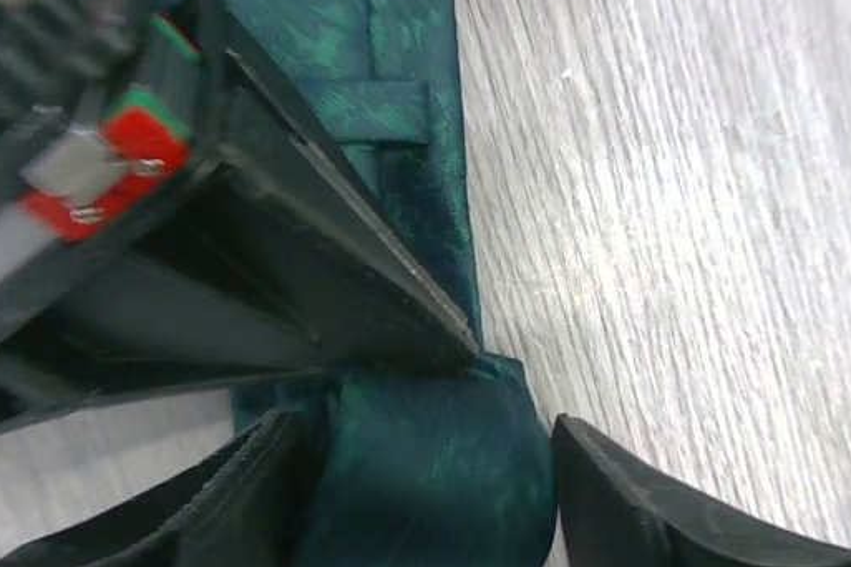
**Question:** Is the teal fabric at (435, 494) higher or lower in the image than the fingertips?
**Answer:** lower

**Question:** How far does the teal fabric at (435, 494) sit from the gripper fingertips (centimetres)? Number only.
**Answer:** 3.0

